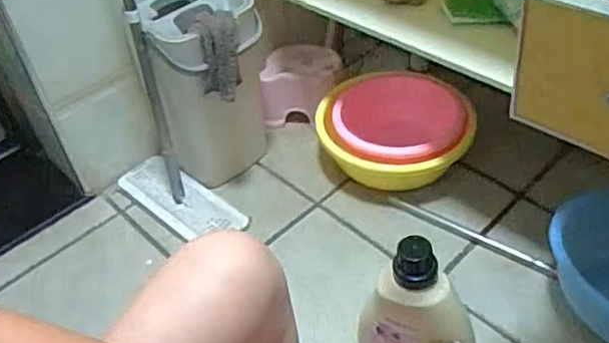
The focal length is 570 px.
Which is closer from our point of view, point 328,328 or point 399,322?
point 399,322

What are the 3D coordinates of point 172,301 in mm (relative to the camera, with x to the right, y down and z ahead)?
(-111, 109, 481)

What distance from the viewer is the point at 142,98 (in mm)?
1187

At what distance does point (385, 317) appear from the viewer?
32.71 inches

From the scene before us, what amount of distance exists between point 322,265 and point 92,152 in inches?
22.76

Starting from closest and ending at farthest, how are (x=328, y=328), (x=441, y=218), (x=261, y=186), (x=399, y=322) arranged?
(x=399, y=322)
(x=328, y=328)
(x=441, y=218)
(x=261, y=186)

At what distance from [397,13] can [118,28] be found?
515mm

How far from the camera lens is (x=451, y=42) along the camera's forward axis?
0.999 m

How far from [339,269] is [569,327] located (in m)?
0.413

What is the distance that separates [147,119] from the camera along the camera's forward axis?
1223 mm

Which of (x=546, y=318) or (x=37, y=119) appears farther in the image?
(x=37, y=119)

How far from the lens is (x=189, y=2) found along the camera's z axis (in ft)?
3.713

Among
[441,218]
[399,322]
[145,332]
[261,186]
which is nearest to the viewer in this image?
[145,332]

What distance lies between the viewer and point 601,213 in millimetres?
1034

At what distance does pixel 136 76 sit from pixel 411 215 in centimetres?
62.4

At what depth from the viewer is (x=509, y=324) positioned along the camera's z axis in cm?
99.6

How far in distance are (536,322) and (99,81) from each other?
0.951 metres

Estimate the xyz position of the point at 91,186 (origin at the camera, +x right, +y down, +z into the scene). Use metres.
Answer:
(-0.488, 0.033, 1.314)

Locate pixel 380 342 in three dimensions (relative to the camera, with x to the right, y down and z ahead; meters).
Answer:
(0.116, 0.262, 0.877)

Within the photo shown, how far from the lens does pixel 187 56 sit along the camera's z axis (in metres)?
1.055

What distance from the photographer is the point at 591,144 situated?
574mm

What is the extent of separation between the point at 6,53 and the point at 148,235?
0.452 meters

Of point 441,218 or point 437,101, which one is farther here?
point 437,101
